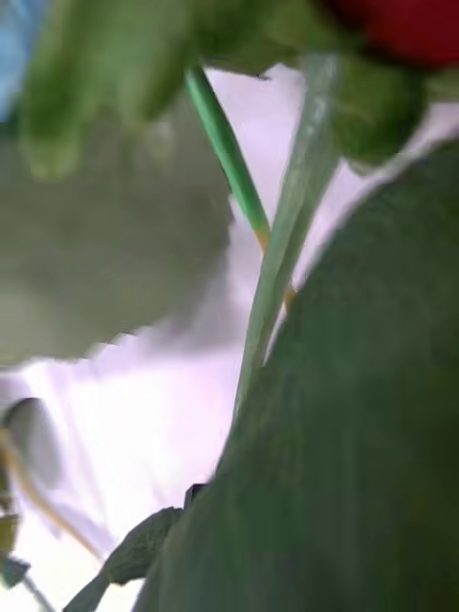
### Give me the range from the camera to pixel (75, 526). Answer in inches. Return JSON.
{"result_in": 9.0}

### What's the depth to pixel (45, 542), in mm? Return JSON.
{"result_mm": 266}

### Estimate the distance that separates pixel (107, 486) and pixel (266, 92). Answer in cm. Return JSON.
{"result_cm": 18.9}

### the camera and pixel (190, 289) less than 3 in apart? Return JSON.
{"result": false}

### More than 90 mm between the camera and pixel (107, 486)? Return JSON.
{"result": true}

